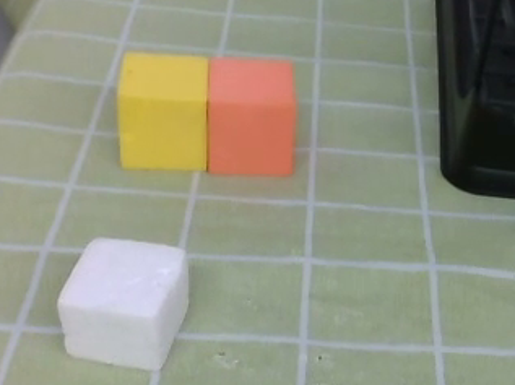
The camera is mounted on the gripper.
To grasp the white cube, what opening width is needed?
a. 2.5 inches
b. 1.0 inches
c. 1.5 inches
c
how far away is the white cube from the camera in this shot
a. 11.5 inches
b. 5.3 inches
a
